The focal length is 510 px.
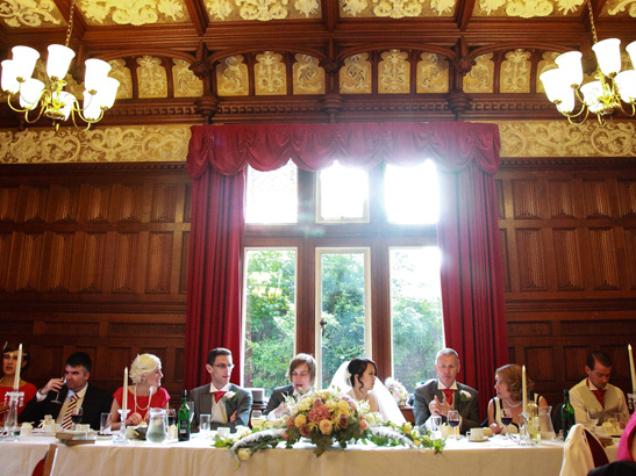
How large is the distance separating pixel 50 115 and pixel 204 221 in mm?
2055

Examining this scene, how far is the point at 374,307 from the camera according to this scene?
6.02 metres

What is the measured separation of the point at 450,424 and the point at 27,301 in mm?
5034

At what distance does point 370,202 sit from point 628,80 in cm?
301

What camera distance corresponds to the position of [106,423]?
3854mm

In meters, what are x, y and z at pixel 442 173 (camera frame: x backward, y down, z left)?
(-6.06, -0.77, -1.48)

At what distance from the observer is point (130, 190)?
636cm

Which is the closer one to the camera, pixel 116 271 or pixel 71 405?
pixel 71 405

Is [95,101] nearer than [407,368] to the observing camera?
Yes

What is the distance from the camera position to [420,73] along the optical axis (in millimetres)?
6373

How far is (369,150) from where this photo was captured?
19.6 feet

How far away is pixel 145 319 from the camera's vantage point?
19.6 feet

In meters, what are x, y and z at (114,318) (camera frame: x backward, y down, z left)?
(-6.02, 0.94, 2.37)

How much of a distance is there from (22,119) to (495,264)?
6035mm

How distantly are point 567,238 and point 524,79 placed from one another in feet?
6.75

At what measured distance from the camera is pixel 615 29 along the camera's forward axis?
231 inches

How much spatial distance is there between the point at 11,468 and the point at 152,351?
245 centimetres

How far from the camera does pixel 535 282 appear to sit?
5891 millimetres

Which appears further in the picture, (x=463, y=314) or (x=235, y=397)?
(x=463, y=314)

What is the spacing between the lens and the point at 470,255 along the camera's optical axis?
579 cm

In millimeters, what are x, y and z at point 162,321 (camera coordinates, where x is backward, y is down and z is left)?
(-5968, 964, 1805)
